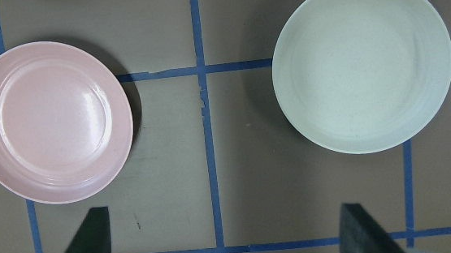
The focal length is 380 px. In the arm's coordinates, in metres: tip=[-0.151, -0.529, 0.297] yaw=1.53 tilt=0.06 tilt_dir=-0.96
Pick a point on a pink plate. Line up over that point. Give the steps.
Pink plate: pixel (50, 123)
Going straight down, the gripper lands at: (215, 89)
Error right in the picture ≈ -0.209 m
Error up in the picture ≈ -0.044 m
Picture right, in the arm's axes = (cos(yaw), sin(yaw)) = (cos(1.53), sin(1.53)) = (0.041, 0.999)
Picture up, in the arm's axes = (-sin(yaw), cos(yaw)) = (-0.999, 0.041)
Move = error right · picture right + error up · picture up = -0.209 · (0.041, 0.999) + (-0.044) · (-0.999, 0.041) = (0.035, -0.211) m
New position = tip + move = (-0.151, -0.529) + (0.035, -0.211) = (-0.116, -0.740) m
Length of the move = √(0.035² + (-0.211)²) = 0.214 m
Already lined up (within 0.02 m)? 0.214 ≥ 0.02, so no
